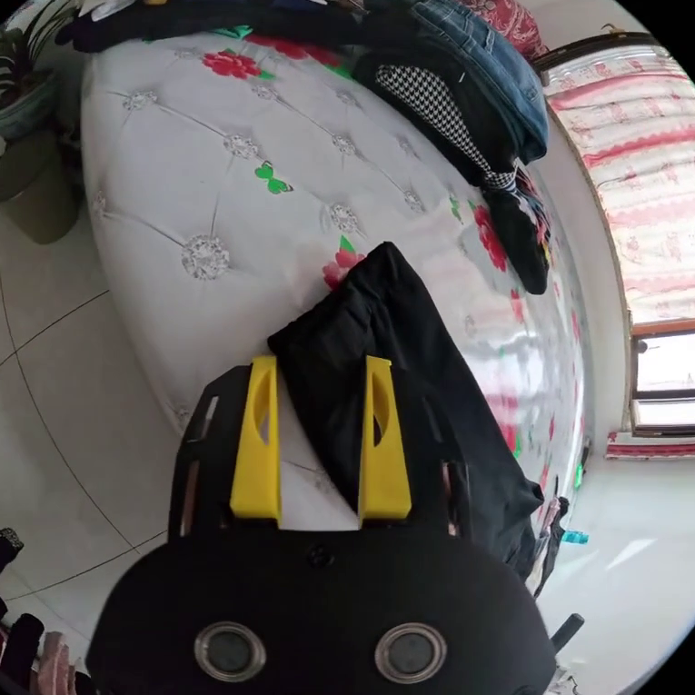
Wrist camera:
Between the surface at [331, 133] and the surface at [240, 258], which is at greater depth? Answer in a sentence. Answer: The surface at [331, 133] is farther.
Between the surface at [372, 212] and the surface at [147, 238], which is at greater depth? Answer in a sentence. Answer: The surface at [372, 212] is farther.
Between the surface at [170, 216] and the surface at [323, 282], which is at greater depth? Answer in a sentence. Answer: The surface at [323, 282] is farther.
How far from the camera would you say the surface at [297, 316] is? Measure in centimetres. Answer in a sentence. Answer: Its depth is about 20.3 centimetres.
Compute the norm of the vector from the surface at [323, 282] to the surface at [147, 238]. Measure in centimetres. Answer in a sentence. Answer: I get 15.0 centimetres.
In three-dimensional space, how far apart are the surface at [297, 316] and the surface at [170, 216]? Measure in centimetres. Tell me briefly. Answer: Roughly 13.0 centimetres in a straight line.
